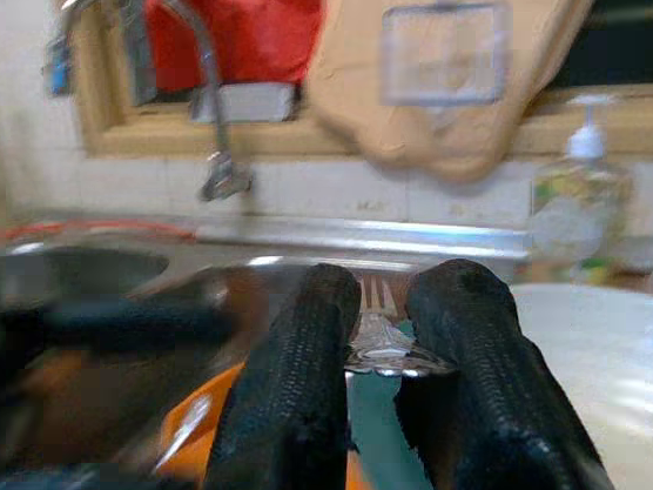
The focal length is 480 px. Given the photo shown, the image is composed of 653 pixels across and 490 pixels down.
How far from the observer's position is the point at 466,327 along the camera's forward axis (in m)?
0.069

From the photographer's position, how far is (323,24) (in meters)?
0.565

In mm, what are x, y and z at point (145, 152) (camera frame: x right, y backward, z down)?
(-287, -748, -147)

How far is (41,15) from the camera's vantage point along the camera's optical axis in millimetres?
719

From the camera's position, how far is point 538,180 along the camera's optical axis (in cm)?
42.5

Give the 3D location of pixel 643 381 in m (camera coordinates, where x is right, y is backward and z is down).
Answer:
(0.164, -0.238, 0.071)

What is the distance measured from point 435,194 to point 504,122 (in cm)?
11.6

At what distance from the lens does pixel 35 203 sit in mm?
851

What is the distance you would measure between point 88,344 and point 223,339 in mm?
44

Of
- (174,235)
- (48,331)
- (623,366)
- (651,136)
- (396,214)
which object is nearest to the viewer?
(48,331)

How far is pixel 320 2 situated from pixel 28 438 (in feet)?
1.871

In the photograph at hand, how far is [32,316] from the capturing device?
0.166m

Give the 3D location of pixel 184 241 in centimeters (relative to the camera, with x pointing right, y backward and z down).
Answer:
(-20.2, -67.6, -0.5)

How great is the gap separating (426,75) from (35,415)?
456 mm

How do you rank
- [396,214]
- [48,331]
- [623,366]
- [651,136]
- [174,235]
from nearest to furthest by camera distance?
[48,331] < [623,366] < [651,136] < [396,214] < [174,235]

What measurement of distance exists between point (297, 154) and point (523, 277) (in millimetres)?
334

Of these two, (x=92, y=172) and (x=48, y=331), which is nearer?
(x=48, y=331)

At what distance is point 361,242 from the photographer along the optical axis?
1.920 ft

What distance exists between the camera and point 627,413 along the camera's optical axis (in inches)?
9.22

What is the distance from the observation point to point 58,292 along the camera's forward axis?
2.414 ft

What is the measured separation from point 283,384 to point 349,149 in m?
0.569

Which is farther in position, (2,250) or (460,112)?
(2,250)

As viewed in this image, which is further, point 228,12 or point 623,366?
point 228,12
